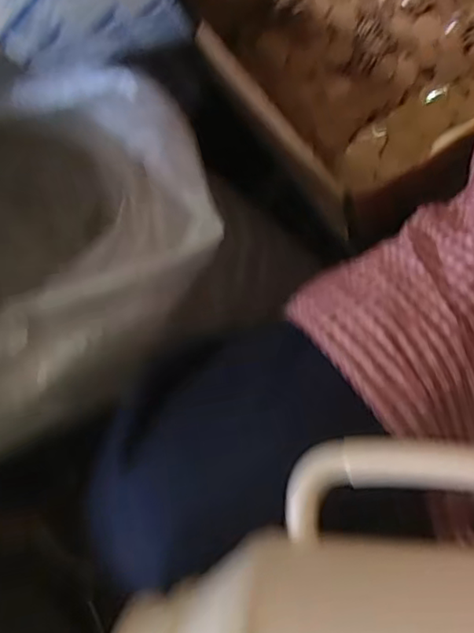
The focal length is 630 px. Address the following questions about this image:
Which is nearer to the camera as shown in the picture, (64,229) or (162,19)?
(162,19)

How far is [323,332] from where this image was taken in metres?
0.374

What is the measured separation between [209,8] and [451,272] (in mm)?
418

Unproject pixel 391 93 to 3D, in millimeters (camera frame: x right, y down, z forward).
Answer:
(168, -242, 639)

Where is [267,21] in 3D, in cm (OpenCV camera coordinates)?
(3.5, -33.1, 66.8)

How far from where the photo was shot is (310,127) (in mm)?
654

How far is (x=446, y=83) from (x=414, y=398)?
0.406 metres

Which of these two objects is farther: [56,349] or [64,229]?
[64,229]

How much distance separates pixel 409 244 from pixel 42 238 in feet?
1.460

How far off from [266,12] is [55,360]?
0.425 metres

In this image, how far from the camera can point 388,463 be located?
0.305 meters

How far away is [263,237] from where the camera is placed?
0.814 m

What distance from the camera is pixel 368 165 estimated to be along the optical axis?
61.0 centimetres

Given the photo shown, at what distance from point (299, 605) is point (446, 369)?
15.1 cm

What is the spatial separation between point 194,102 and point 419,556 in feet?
2.181

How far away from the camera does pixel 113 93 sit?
571 mm

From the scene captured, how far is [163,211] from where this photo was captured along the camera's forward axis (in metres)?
0.550

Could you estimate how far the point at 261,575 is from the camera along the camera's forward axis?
29.5 centimetres

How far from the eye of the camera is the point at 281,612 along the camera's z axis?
0.278 meters

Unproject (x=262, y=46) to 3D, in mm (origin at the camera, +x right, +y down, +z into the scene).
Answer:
(29, -297, 660)
